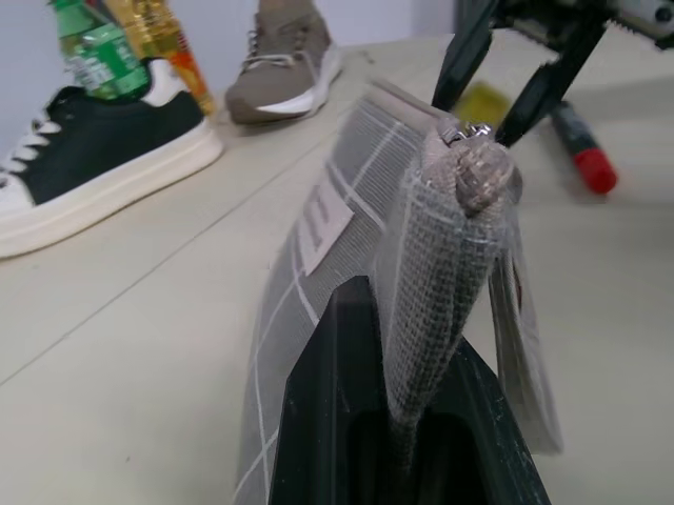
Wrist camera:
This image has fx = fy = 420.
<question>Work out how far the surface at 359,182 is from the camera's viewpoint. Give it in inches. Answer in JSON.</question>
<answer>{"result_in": 5.1}</answer>
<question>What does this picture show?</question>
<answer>Black gripper jaws hold a grey fabric pouch with a white grid pattern over a pale table, with another gripper at its top and shoes, a green bottle and a red-tipped marker in the background.</answer>
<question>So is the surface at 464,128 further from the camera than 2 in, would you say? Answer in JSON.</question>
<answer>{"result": true}</answer>
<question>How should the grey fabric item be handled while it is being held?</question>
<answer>Keep a firm but gentle grip on the fabric and move it slowly so it doesn't slip or snag.</answer>
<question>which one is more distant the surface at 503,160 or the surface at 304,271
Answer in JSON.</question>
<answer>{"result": "surface at 304,271"}</answer>
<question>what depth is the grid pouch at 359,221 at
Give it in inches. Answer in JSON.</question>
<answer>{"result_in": 4.9}</answer>
